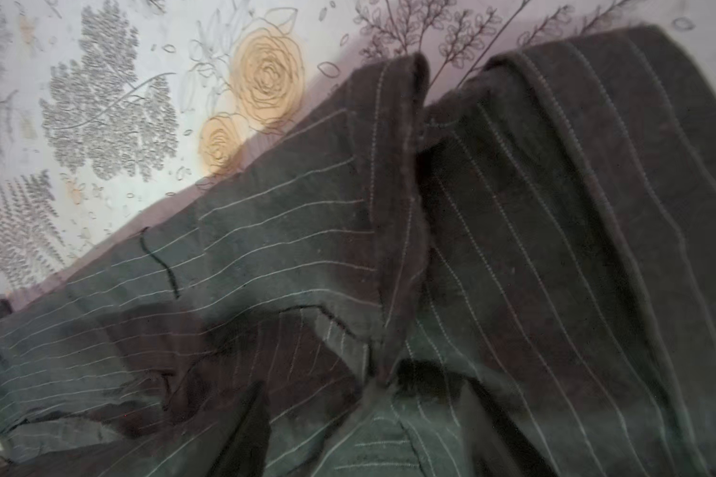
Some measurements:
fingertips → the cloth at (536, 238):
7.0 centimeters
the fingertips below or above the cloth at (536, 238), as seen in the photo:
below
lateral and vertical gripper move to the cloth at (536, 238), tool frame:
5.5 centimeters to the right / 3.7 centimeters up
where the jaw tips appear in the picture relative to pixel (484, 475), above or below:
above
